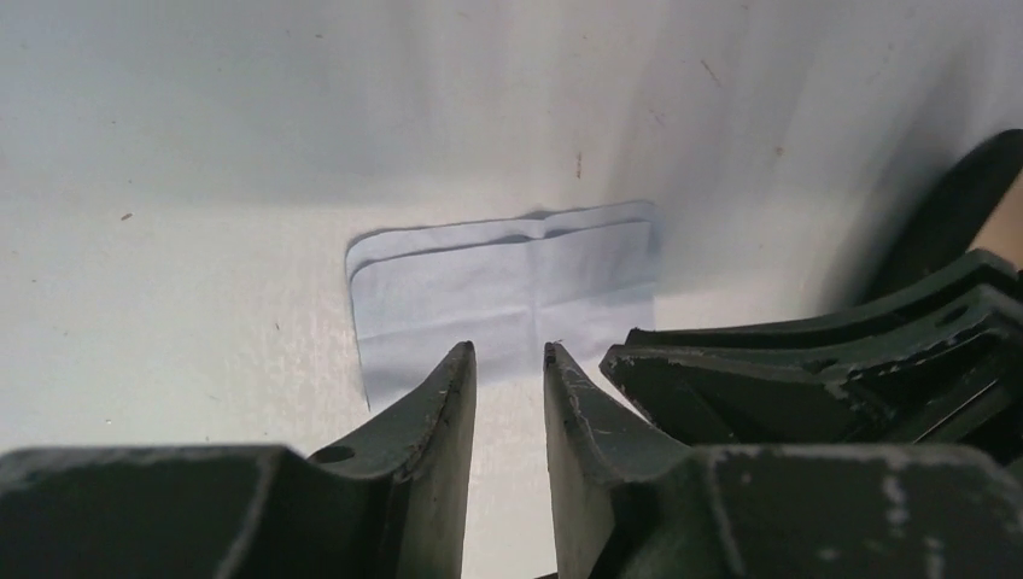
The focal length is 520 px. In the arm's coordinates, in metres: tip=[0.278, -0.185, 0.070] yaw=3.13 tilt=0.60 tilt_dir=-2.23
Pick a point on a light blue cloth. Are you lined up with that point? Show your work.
Light blue cloth: at (513, 284)
Spot straight below the gripper: (449, 278)
Offset right in the image ≈ 0.027 m
Offset up in the image ≈ -0.007 m
Image right, in the arm's axes = (cos(yaw), sin(yaw)) = (cos(3.13), sin(3.13)) = (-1.000, 0.012)
Image up, in the arm's axes = (-sin(yaw), cos(yaw)) = (-0.012, -1.000)
Move = offset right · image right + offset up · image up = 0.027 · (-1.000, 0.012) + (-0.007) · (-0.012, -1.000) = (-0.027, 0.007) m
Target = tip + move = (0.278, -0.185) + (-0.027, 0.007) = (0.251, -0.178) m
Length of the move = √((-0.027)² + 0.007²) = 0.028 m
Lined up (within 0.02 m)? 0.028 ≥ 0.02, so no
